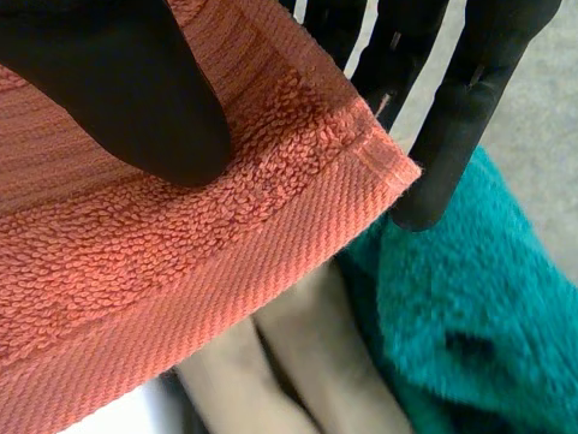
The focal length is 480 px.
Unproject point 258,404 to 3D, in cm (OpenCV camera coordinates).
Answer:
(-1.1, 7.1, 17.8)

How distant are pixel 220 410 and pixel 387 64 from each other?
0.134 meters

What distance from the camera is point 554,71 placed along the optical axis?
48.3cm

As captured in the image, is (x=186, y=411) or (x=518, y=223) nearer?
(x=518, y=223)

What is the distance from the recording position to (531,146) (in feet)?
1.671

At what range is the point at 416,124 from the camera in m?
0.546

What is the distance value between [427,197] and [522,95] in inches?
17.45

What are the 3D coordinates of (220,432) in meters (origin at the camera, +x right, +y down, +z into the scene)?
(-0.025, 0.080, 0.174)

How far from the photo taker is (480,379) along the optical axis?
14.2cm

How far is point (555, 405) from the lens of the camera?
123 mm

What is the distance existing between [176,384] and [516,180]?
0.447 metres

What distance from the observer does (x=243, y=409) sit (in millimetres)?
176

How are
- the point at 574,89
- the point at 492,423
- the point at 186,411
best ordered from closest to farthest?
the point at 492,423
the point at 186,411
the point at 574,89

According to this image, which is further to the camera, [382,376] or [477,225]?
[382,376]

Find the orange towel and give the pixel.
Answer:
(39, 269)

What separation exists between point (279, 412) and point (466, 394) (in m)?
0.070

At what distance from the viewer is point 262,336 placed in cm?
19.7

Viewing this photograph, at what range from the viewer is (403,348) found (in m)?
0.135
